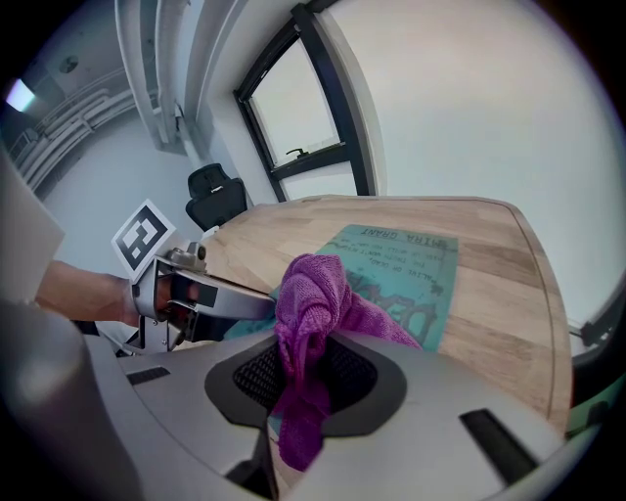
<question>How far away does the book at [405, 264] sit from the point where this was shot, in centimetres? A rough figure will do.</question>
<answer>Roughly 14 centimetres from the viewpoint.</answer>
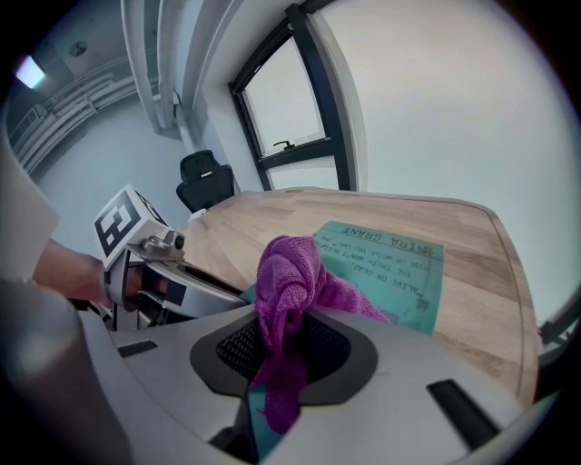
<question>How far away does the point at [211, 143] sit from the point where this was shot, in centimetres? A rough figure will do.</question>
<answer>Roughly 118 centimetres from the viewpoint.</answer>
